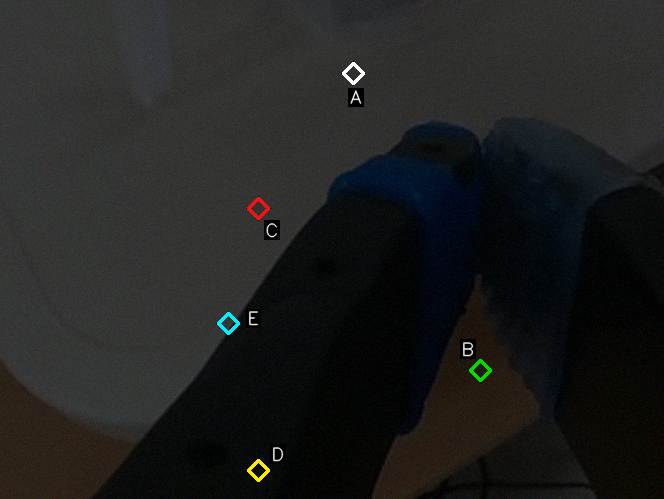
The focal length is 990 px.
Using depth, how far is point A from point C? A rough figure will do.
60 millimeters

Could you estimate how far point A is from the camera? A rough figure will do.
345 millimeters

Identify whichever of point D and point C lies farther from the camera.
Point C

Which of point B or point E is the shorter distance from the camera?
Point E

